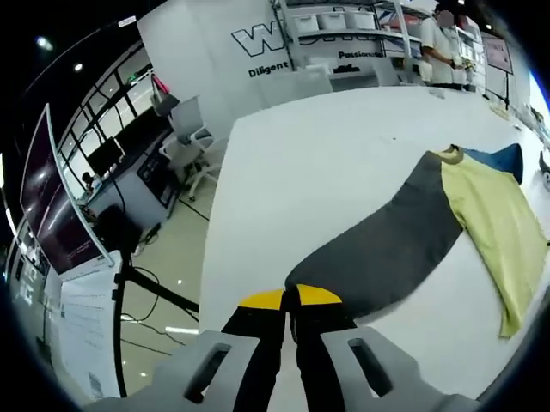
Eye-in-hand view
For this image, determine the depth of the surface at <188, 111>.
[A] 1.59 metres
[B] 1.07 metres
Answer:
A
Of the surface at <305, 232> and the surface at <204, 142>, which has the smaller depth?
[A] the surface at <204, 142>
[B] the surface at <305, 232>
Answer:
B
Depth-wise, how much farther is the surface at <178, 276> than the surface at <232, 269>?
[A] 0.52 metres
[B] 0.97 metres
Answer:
B
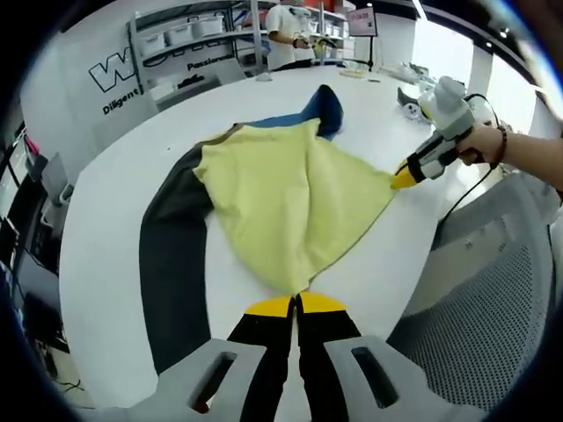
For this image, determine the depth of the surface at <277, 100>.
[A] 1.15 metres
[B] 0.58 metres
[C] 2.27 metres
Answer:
B
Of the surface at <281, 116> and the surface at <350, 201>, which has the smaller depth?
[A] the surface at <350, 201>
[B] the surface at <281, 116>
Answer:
A
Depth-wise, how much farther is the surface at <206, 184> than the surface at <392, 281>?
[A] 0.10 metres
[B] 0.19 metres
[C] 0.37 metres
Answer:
A
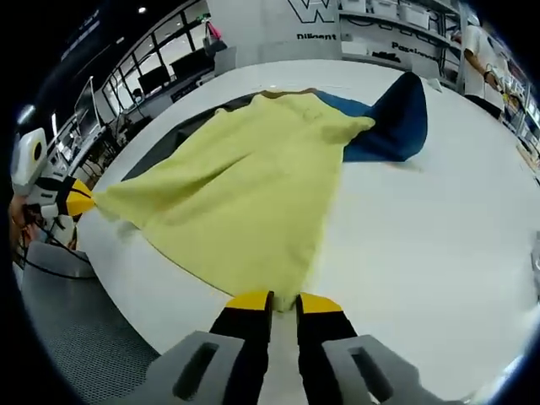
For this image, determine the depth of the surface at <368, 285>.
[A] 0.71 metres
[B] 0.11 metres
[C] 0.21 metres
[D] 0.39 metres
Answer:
B
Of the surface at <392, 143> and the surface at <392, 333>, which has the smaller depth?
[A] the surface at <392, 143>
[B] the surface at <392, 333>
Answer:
B
